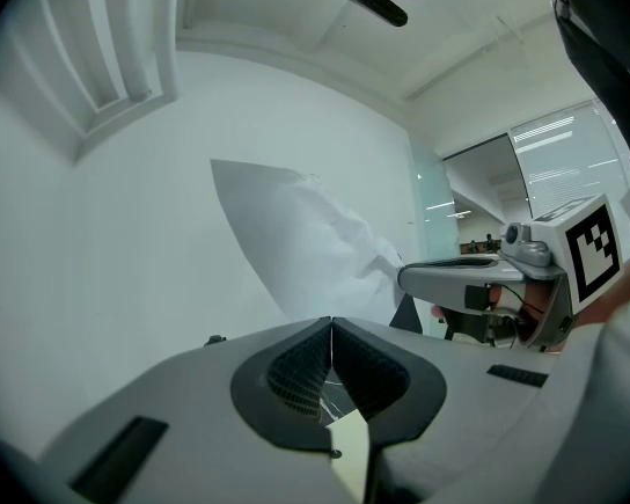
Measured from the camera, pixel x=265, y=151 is 92.5 cm away.
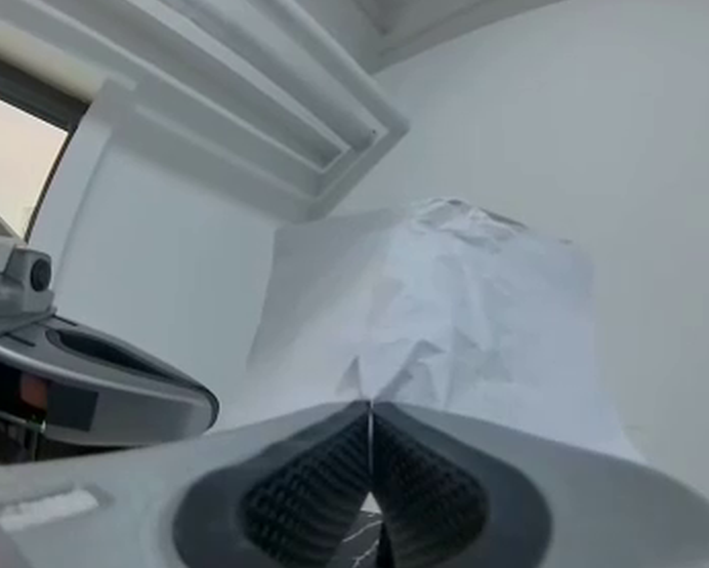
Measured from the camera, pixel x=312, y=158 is 158.3 cm away.
